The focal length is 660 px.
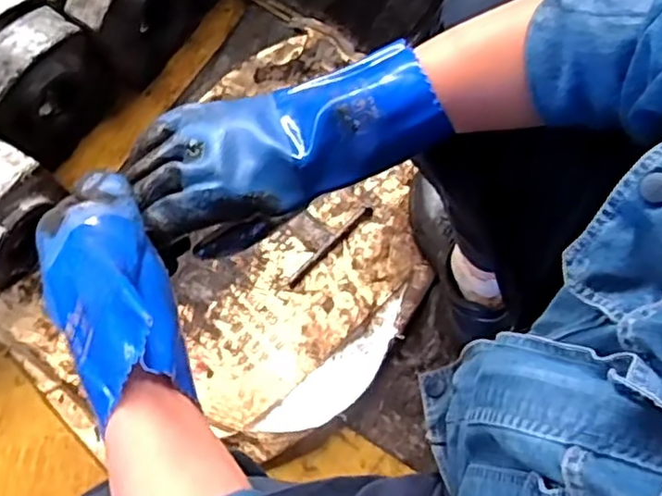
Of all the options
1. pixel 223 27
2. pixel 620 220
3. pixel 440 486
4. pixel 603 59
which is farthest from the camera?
pixel 223 27

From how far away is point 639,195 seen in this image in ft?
1.06

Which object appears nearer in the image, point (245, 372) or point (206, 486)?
point (206, 486)

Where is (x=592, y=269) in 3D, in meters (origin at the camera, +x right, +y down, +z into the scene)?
(0.135, 0.011, 0.341)

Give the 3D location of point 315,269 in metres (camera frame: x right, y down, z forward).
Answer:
(-0.021, 0.029, 0.878)

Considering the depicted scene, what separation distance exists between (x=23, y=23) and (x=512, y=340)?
2.324 feet

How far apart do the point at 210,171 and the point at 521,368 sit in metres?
0.24

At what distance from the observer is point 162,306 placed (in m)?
0.39

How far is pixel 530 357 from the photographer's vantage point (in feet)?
1.18

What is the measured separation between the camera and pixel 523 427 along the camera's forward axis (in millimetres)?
328

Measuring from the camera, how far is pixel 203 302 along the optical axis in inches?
33.95

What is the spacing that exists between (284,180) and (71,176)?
54.0 centimetres

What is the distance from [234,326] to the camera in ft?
2.81

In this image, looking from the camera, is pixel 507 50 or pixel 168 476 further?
pixel 507 50

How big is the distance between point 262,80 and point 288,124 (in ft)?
1.58

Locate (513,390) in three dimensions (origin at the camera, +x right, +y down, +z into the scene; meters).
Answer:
(0.097, 0.075, 0.350)

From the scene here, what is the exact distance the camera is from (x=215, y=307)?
2.825ft

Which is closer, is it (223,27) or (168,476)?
(168,476)

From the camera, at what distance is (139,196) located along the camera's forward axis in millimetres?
467

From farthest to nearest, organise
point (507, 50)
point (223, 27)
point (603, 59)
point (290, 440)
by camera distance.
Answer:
point (223, 27) > point (290, 440) > point (507, 50) > point (603, 59)

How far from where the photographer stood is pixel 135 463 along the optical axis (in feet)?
1.14

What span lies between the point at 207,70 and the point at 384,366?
1.619ft

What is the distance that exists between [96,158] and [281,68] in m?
0.28
